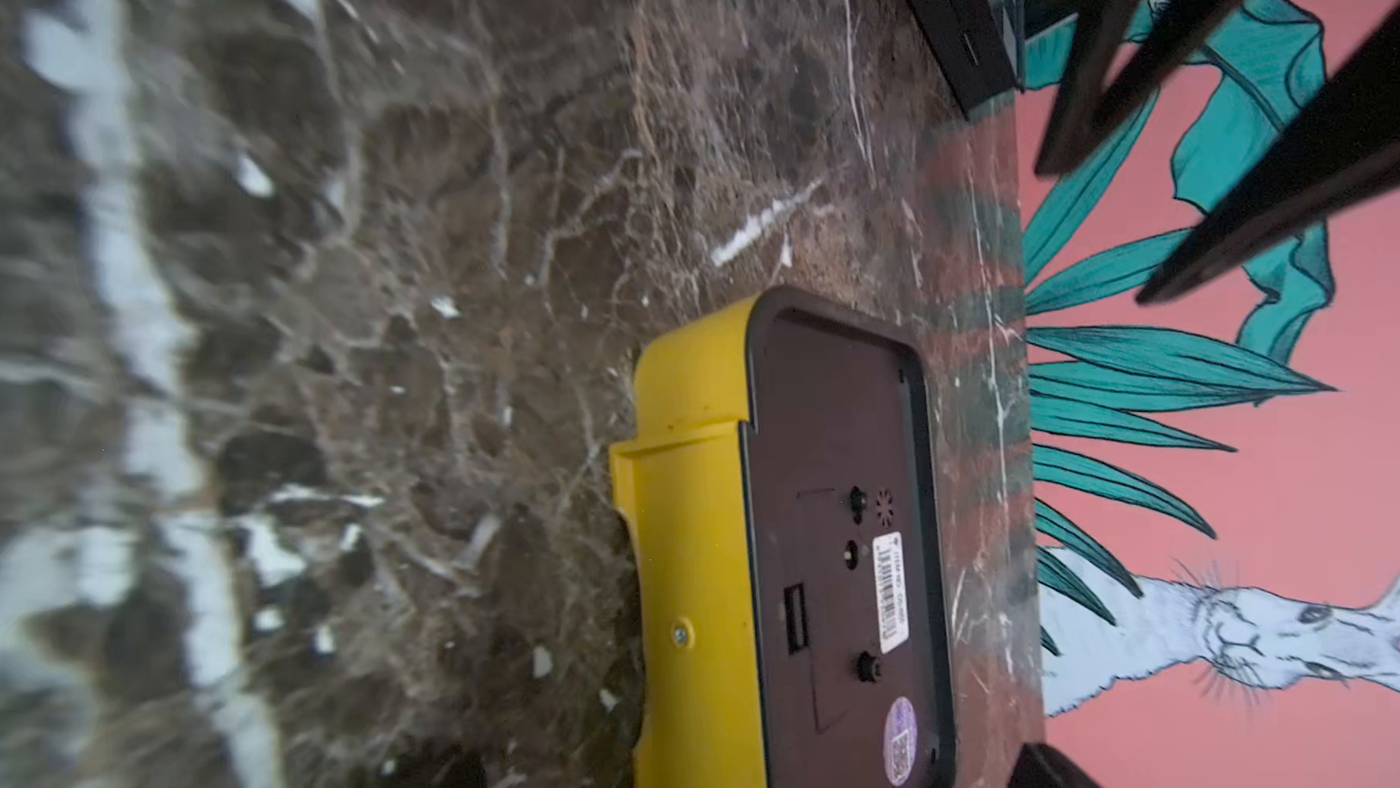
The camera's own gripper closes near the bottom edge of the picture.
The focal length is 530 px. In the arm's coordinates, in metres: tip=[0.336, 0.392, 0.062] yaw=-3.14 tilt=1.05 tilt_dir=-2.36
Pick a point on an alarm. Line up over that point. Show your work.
Alarm: pixel (847, 553)
Where the gripper would land: (597, 722)
Error right in the picture ≈ 0.051 m
Error up in the picture ≈ 0.038 m
Picture right, in the arm's axes = (cos(yaw), sin(yaw)) = (cos(-3.14), sin(-3.14)) = (-1.000, -0.002)
Picture up, in the arm's axes = (-sin(yaw), cos(yaw)) = (0.002, -1.000)
Move = error right * picture right + error up * picture up = 0.051 * (-1.000, -0.002) + 0.038 * (0.002, -1.000) = (-0.051, -0.038) m
Target = tip + move = (0.336, 0.392) + (-0.051, -0.038) = (0.285, 0.354) m
Distance to move = sqrt((-0.051)^2 + (-0.038)^2) = 0.064 m
Lined up already (within 0.02 m)? 0.064 >= 0.02, so no
